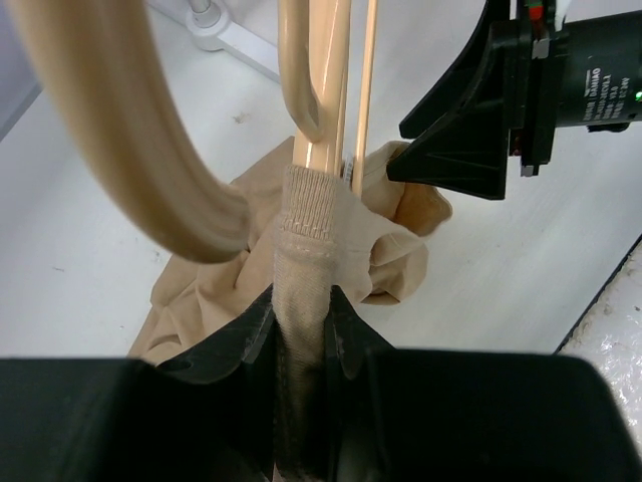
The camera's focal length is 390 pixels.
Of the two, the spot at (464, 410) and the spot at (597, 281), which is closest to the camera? spot at (464, 410)
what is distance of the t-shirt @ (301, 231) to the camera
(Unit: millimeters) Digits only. 107
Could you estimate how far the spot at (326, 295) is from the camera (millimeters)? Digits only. 109
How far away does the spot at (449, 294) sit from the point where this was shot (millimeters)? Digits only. 420
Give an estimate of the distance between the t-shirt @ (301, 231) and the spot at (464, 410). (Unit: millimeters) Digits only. 80
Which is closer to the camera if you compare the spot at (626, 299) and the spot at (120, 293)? spot at (626, 299)
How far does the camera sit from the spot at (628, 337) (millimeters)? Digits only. 389
